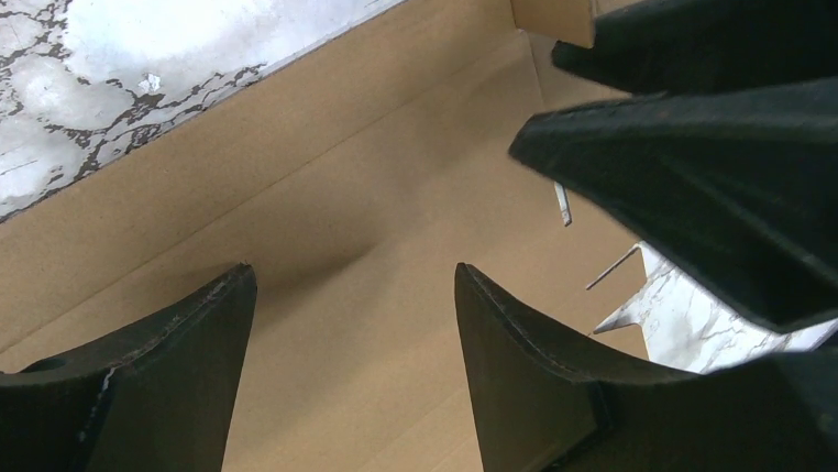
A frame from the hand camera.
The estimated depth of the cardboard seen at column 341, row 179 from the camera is sixteen centimetres.
